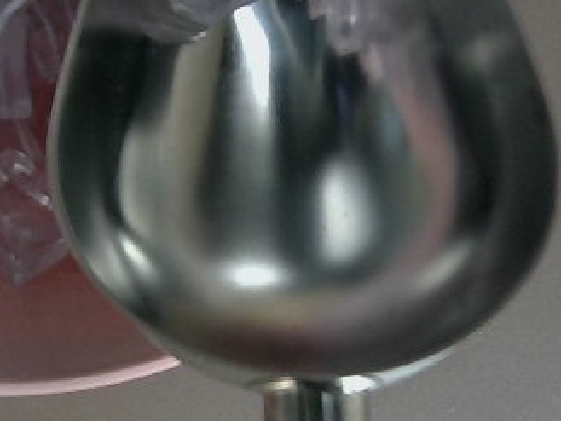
The distance between the lens and the surface at (115, 69) is 122 millimeters.
In this image, the depth of the surface at (440, 338) is roughly 111 millimeters.
distance from the surface at (237, 92) to the surface at (440, 338) is roughly 46 millimeters
Looking through the camera, the surface at (536, 208) is about 124 millimeters away.
